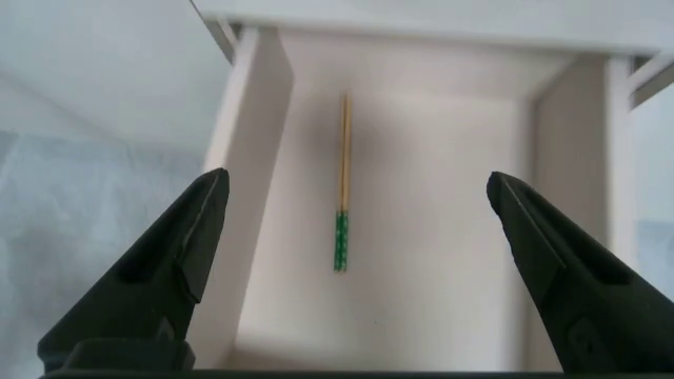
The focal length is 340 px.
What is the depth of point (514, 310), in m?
0.38
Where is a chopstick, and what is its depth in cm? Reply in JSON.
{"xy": [344, 162], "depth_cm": 44.4}
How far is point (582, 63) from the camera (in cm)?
31.5
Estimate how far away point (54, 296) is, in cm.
82.7
